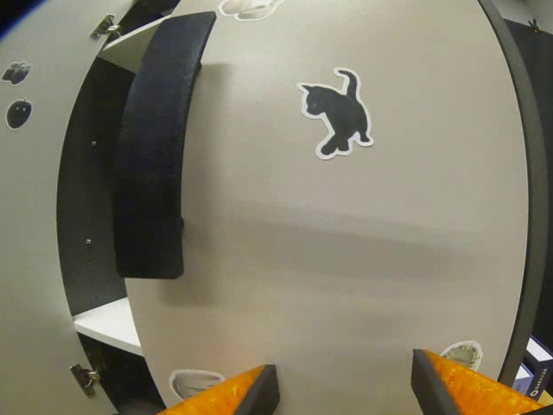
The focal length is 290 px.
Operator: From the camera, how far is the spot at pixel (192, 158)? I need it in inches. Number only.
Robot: 5.6
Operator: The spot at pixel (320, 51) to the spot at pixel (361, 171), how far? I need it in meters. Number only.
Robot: 0.085
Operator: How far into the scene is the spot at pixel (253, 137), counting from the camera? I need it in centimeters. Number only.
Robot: 14.1
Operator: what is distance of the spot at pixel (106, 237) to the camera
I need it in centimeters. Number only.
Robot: 39.7
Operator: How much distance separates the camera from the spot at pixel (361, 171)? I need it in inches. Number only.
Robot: 5.4
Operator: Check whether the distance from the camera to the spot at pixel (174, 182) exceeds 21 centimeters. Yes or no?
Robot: No
